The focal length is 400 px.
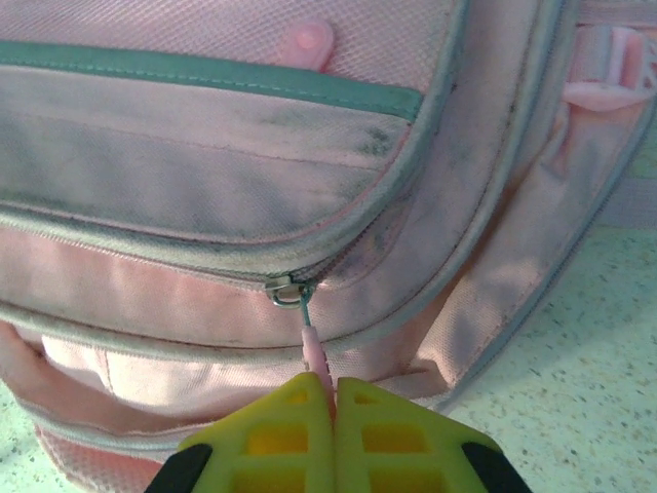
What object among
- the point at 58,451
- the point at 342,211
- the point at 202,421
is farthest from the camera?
the point at 58,451

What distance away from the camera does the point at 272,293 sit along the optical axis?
0.11 meters

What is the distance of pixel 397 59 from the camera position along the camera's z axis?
4.26 inches

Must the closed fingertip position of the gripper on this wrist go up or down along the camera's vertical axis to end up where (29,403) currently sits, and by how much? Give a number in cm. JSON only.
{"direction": "down", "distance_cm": 2.7}

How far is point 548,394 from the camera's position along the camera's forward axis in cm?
19.1

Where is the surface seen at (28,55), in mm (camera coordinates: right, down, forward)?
(-101, -65, 134)

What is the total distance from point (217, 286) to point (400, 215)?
0.193 feet

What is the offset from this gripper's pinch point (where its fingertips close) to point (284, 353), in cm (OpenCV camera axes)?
(-1.5, -0.3, 2.9)

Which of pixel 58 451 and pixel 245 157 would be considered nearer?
pixel 245 157

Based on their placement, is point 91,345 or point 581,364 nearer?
point 91,345

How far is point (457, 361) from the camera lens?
0.529 feet

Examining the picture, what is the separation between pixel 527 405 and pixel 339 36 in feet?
0.60

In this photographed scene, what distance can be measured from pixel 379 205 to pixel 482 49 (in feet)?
0.20

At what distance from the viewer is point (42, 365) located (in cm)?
15.9

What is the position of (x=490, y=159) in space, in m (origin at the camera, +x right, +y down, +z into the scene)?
(0.048, -0.027, 0.119)

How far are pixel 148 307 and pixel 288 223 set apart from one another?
0.06 m

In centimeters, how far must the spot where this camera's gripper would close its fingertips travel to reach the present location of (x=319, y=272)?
3.4

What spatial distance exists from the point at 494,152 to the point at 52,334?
0.15 meters

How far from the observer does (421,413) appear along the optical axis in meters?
0.07

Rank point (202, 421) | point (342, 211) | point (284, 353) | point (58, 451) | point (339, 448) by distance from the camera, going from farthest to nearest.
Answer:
point (58, 451)
point (202, 421)
point (284, 353)
point (342, 211)
point (339, 448)

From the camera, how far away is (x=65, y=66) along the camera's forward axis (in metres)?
0.13

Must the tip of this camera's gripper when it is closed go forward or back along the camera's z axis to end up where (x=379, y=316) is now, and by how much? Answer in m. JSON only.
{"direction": "forward", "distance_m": 0.028}

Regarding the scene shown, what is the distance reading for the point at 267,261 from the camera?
0.10 meters

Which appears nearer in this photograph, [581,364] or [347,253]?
[347,253]

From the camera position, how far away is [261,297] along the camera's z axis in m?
0.12

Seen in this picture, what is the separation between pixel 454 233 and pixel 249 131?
65 mm

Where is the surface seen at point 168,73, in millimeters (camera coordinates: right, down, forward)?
(-48, -53, 118)
